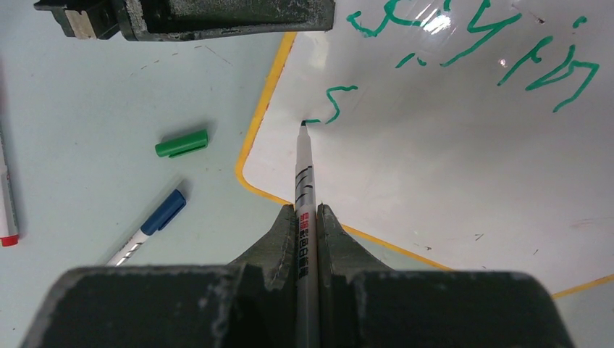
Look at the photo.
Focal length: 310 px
Looking at the spot at (534, 159) and the spot at (447, 278), what sits nearer the lens is the spot at (447, 278).
Looking at the spot at (549, 71) and the spot at (407, 246), what sits nearer the lens is the spot at (549, 71).
Looking at the spot at (421, 19) and the spot at (561, 193), what sits nearer the lens is the spot at (421, 19).
In camera coordinates, the spot at (65, 59) has a depth of 0.239 metres.
The real-world distance between the spot at (549, 71) and the spot at (447, 278) is approximately 0.157 metres.
